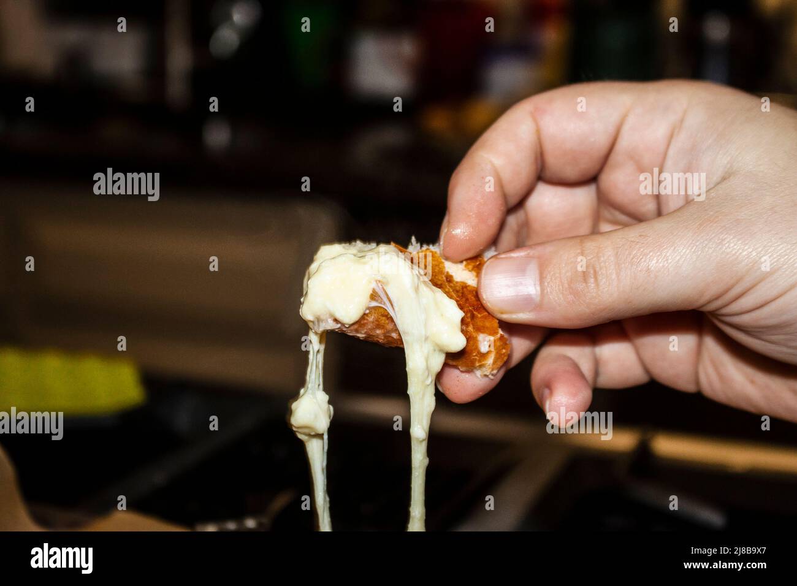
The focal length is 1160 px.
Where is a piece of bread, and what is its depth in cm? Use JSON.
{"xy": [468, 301], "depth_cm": 28.6}
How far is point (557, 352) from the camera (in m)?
0.325
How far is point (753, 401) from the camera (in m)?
0.324
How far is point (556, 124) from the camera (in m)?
0.313
